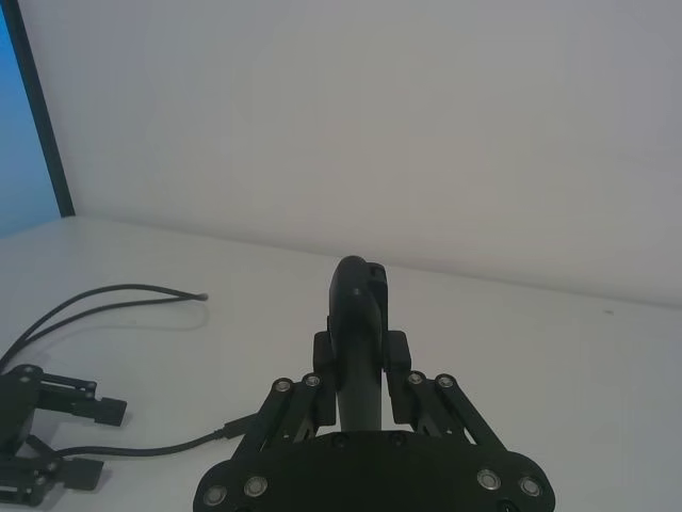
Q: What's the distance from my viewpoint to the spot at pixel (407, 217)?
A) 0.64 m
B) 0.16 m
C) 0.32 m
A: A)
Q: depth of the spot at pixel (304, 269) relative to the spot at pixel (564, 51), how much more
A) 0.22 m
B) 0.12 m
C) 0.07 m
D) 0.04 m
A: B)
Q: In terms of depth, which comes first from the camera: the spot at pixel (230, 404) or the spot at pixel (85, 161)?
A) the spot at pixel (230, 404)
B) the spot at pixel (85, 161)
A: A)
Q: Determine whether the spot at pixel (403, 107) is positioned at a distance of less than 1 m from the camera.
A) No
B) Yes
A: B)
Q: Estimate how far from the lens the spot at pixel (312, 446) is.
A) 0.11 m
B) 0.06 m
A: A)
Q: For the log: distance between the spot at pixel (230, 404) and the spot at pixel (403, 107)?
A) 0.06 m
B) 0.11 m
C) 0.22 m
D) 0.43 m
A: D)
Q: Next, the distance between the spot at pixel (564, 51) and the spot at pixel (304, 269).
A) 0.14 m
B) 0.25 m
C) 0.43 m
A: C)
